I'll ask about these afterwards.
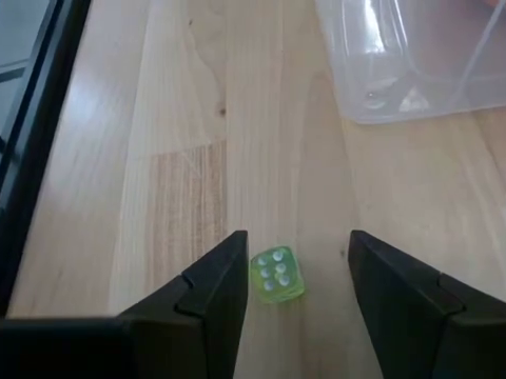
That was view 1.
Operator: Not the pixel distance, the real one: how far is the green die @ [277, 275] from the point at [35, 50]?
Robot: 188 mm
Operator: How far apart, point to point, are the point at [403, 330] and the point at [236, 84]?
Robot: 122 mm
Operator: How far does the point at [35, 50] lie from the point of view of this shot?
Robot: 197 mm
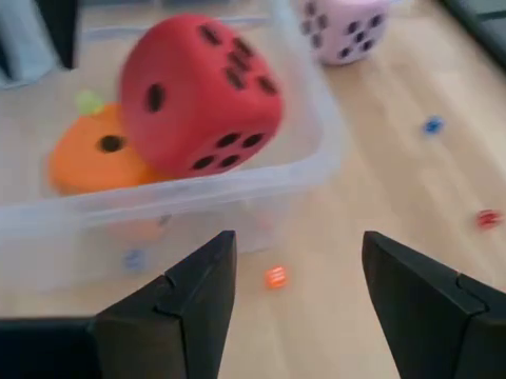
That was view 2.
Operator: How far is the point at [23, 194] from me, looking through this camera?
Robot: 324 mm
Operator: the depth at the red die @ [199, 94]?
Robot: 191 mm
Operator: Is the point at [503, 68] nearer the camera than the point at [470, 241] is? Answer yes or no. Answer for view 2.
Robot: No
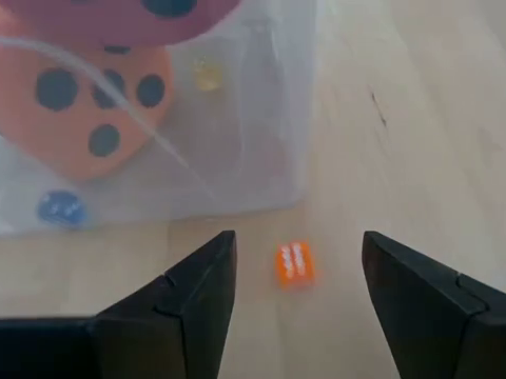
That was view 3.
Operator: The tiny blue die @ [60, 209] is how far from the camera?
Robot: 184 mm
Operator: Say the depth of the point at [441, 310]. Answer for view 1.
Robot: 60 mm
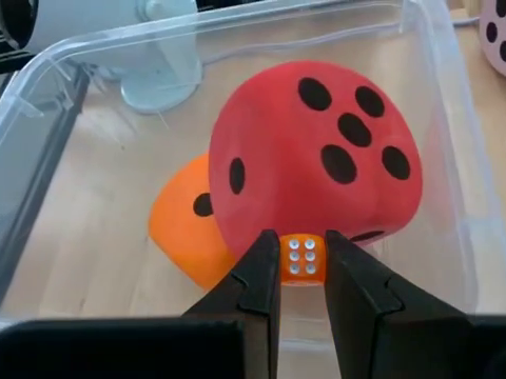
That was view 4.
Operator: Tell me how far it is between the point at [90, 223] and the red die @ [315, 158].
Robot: 296 mm
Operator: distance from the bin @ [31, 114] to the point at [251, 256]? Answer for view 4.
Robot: 212 mm
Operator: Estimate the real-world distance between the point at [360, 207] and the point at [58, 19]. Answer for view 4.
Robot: 272 mm
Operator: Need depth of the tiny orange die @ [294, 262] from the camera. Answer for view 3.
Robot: 145 mm
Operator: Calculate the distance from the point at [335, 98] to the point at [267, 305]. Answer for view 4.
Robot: 109 mm
